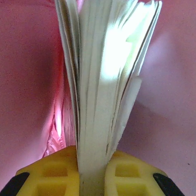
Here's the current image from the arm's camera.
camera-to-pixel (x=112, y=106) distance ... 6.5 centimetres
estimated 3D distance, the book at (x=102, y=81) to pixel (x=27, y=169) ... 4.8 centimetres
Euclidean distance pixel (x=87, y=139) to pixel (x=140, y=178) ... 2.5 centimetres
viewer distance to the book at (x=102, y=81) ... 6.1 centimetres
